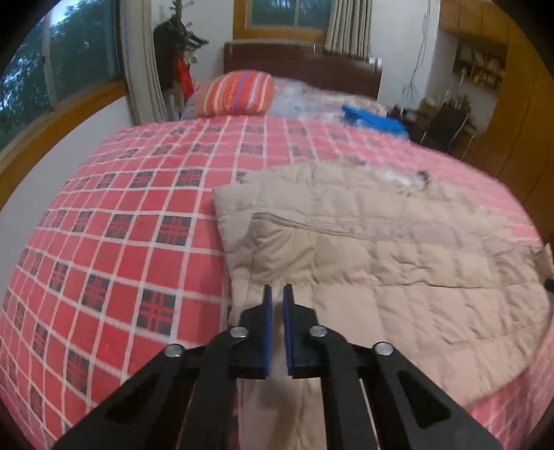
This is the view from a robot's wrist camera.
Operator: Measure how far the red checked bed at pixel 131,222 and the folded blue cloth at pixel 374,121 are from each other. Give it in cm. A rough figure will do.
Robot: Roughly 153 cm in a straight line.
Operator: Measure how far the beige quilted jacket at pixel 381,256 and the striped red cushion at pixel 235,93 are from each other. Give it in cm. A rough figure will do.
Robot: Roughly 117 cm in a straight line.
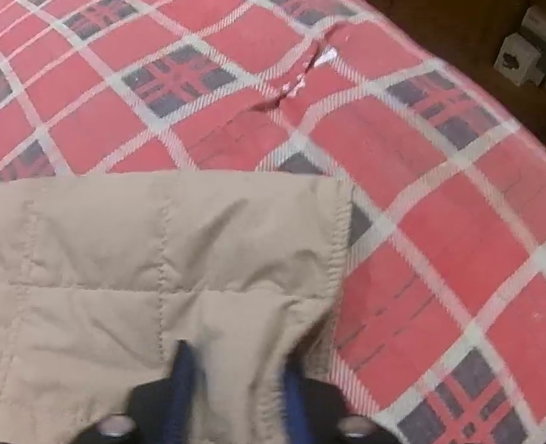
Operator: Measure how far the red plaid woven bedspread at pixel 457,248 and the point at 306,256 are from each other. Give it in cm. A rough figure will do.
Robot: Roughly 6 cm in a straight line.
Operator: Measure how far the point at 124,431 and the point at 290,426 are from each other. Give it in cm. A rough figure will do.
Robot: Roughly 4 cm in a straight line.
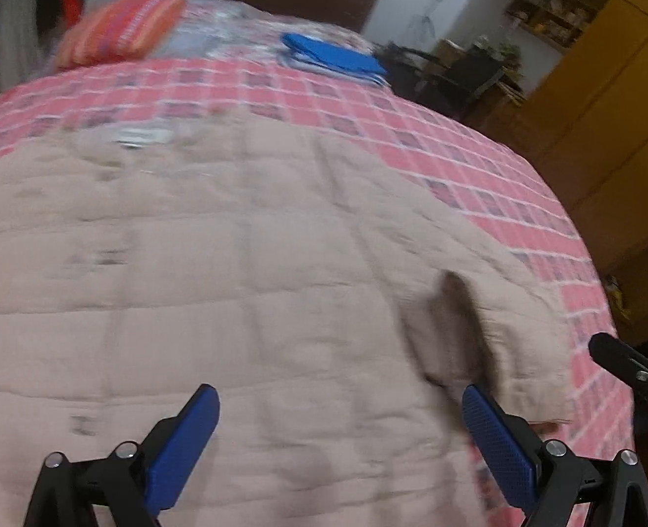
Operator: Measure how far the large beige garment at pixel 242,269 and the folded blue cloth at pixel 335,57 are from each other. Give it in cm. A rough figure will do.
Robot: Roughly 136 cm in a straight line.
Operator: Measure how far the point at 128,318 and the pink checked bedspread at pixel 512,181 are from each other. Give it in cm. A rough figure will do.
Robot: Roughly 57 cm in a straight line.
